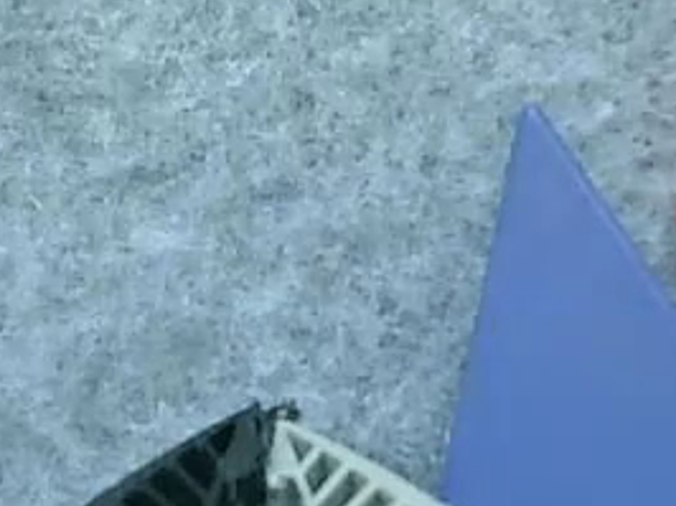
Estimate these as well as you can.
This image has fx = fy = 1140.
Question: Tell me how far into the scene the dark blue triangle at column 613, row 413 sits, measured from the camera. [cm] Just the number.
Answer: 11.8

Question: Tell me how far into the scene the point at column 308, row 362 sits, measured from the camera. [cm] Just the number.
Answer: 13.1

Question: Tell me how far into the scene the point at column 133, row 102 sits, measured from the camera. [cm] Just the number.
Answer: 13.6

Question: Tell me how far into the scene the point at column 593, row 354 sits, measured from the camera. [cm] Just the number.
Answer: 11.8

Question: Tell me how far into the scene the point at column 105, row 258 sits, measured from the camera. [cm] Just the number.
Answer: 13.5

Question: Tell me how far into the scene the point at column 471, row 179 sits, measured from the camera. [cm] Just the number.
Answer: 13.0

